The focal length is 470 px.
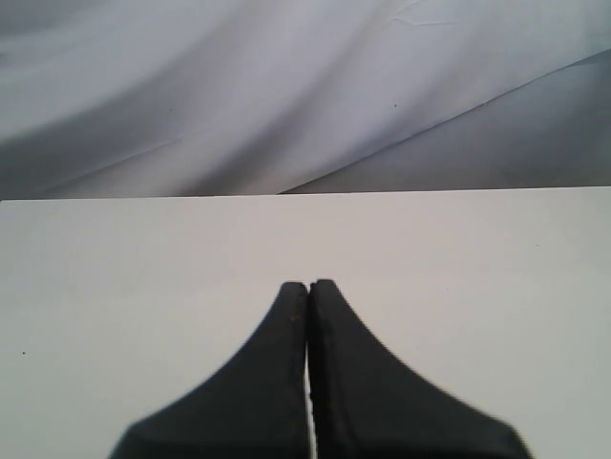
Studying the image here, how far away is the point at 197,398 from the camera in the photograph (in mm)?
66

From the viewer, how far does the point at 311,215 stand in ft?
2.11

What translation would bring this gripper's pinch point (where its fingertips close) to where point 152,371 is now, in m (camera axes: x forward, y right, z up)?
(0.274, -0.128, -0.104)

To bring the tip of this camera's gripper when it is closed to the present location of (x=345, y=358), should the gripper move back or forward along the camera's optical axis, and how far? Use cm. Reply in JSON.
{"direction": "back", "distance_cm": 4.0}

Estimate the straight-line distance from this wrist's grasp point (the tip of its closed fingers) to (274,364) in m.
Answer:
0.04

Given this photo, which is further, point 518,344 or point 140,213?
point 140,213

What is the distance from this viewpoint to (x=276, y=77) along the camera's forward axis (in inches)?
35.55

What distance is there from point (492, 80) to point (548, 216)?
398 millimetres

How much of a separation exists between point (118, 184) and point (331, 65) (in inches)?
19.72

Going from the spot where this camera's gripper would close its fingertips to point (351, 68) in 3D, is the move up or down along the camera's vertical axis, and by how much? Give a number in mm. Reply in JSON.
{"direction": "up", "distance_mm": 299}

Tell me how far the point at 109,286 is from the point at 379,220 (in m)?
0.34

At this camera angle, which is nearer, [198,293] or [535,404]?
[535,404]

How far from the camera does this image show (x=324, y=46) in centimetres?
88.6

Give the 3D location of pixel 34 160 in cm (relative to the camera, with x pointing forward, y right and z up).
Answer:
(95.7, -54.2, 9.7)

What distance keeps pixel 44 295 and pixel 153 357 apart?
17.2 centimetres

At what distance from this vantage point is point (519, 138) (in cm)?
96.4

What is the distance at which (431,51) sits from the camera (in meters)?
0.89

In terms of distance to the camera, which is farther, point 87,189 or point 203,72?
point 87,189

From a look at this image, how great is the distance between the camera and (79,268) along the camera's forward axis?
0.55 metres

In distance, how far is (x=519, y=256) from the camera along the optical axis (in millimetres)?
530

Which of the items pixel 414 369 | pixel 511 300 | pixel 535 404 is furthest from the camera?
pixel 511 300

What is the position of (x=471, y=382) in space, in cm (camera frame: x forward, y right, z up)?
(37.1, 13.1, -13.6)

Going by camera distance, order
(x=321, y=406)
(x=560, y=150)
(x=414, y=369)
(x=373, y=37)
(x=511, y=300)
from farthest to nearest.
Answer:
(x=560, y=150), (x=373, y=37), (x=511, y=300), (x=414, y=369), (x=321, y=406)

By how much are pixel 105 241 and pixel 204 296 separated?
19.5 centimetres

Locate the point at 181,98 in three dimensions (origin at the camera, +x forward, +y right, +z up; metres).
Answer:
(0.916, -0.237, 0.212)

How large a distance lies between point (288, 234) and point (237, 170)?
1.350 ft

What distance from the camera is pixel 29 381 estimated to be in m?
0.39
